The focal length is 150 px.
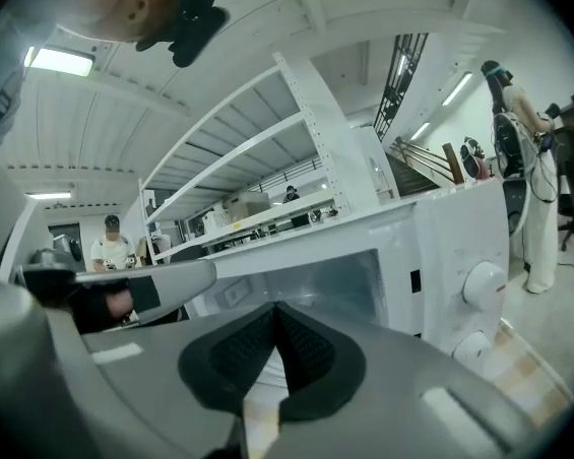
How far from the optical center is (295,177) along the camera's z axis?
18.584 feet

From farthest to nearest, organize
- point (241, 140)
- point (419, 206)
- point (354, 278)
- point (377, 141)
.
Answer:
point (377, 141), point (241, 140), point (354, 278), point (419, 206)

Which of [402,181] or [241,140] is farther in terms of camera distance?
[402,181]

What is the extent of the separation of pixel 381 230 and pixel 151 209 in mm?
2042

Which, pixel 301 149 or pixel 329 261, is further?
pixel 301 149

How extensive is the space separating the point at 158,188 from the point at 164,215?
1.555 feet

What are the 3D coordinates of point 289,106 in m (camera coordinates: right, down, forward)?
(0.025, -1.001, 1.044)

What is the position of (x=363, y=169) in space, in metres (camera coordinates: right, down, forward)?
(0.517, -0.406, 0.942)

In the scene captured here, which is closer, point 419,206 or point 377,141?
point 419,206

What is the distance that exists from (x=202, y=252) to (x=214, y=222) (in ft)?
1.642

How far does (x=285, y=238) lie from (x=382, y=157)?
128.12 inches

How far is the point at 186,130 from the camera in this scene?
1.738 metres

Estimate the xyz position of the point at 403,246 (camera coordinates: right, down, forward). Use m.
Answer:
(0.105, 0.015, 0.120)

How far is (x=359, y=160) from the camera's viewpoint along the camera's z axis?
94.3 centimetres

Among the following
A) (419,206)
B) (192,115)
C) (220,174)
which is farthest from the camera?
(192,115)

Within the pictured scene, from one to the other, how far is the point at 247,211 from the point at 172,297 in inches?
42.02

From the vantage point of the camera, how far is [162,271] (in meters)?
0.075

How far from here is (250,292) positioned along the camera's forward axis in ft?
1.332

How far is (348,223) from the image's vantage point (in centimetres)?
13.4

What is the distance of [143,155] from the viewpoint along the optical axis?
6.346ft

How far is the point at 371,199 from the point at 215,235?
3.411ft

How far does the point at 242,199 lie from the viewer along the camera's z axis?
112.5 cm

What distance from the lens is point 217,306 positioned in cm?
29.3
